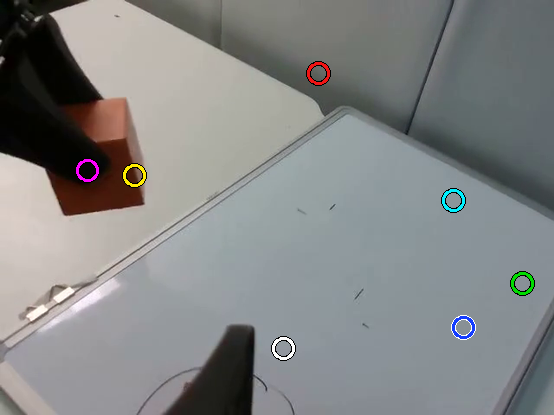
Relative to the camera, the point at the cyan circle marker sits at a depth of 27.4in.
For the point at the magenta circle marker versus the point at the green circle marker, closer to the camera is the point at the magenta circle marker.
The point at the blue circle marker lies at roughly 21.8in from the camera.
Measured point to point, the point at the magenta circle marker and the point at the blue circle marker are 16.5in apart.
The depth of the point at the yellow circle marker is 12.5in.
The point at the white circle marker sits 20.1in from the camera.
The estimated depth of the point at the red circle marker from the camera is 34.2in.
